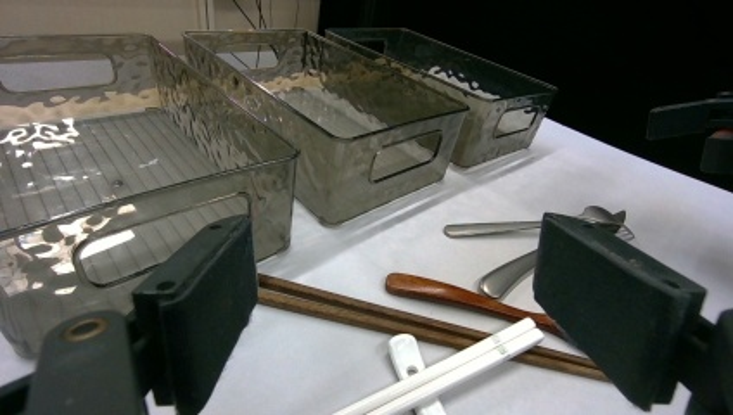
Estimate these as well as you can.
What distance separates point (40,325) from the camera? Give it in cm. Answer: I'd say 16.7 cm.
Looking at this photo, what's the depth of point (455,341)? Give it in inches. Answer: I'd say 8.7 in.
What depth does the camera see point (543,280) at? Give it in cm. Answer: Estimated at 9.1 cm.
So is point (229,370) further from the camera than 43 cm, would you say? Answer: no
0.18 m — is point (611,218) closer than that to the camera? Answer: no
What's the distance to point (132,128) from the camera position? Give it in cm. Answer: 35.6 cm, roughly.
